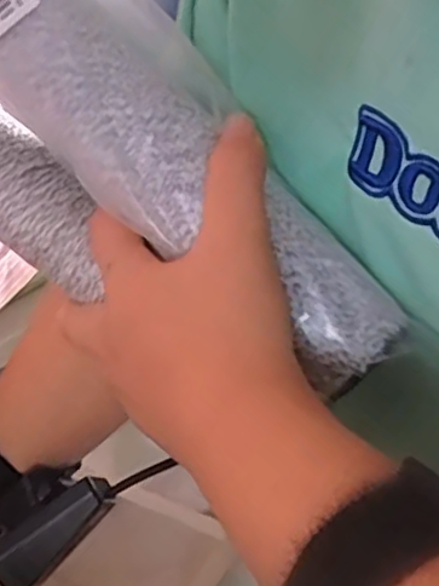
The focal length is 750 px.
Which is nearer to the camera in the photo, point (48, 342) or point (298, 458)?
point (298, 458)

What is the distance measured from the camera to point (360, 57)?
0.260 metres

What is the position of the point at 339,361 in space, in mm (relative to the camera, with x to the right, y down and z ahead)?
(41, 23, 262)

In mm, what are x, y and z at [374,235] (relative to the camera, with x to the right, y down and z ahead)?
(57, -21, 281)

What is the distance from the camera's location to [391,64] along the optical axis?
9.81 inches

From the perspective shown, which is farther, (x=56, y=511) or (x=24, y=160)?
(x=56, y=511)

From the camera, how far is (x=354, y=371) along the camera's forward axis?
26.2 cm

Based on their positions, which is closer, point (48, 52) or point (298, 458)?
point (298, 458)

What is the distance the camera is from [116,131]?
0.274 metres

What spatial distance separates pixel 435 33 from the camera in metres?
0.231

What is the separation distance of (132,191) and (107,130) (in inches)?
0.97

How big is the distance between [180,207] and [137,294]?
0.036 m

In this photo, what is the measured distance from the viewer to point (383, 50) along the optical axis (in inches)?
9.85

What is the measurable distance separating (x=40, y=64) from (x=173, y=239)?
3.24 inches

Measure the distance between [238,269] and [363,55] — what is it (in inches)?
3.47

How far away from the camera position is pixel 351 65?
10.40 inches

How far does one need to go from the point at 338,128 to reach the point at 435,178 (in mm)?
46

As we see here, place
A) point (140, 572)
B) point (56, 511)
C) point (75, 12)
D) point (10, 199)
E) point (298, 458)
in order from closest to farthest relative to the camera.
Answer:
point (298, 458), point (75, 12), point (10, 199), point (56, 511), point (140, 572)

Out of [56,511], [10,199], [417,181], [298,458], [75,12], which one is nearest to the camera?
[298,458]

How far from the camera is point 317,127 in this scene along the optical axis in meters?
0.281

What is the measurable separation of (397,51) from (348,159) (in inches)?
1.72

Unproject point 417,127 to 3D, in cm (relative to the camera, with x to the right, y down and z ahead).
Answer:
(6.5, -5.4, 24.7)

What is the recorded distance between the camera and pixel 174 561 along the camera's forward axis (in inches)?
22.12
